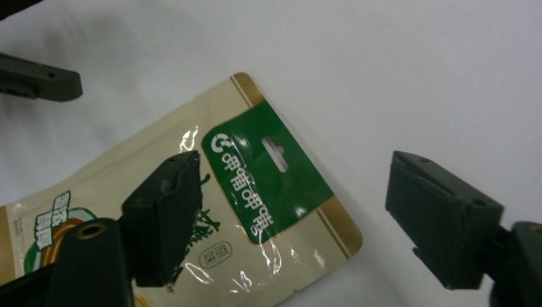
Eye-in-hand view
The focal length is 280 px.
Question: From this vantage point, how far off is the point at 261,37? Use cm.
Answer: 19

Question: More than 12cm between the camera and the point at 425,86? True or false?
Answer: True.

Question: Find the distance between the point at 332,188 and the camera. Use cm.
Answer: 15

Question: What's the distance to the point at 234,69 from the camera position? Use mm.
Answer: 188

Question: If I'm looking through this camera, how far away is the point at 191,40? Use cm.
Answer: 21

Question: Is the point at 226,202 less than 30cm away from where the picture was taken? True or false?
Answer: True.

